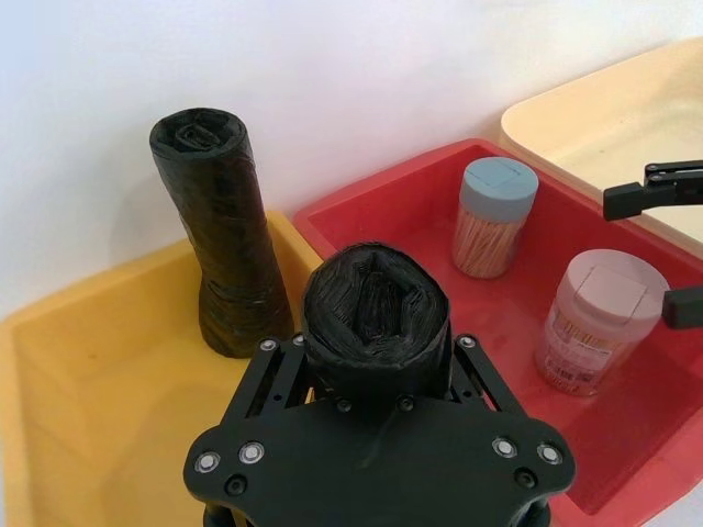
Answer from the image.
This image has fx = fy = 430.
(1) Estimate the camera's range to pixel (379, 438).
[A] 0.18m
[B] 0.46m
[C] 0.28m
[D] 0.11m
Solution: [D]
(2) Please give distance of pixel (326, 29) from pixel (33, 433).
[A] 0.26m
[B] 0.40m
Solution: [A]
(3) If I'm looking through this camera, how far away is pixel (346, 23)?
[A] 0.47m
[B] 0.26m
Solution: [B]
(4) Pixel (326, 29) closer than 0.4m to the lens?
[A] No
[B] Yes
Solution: [B]
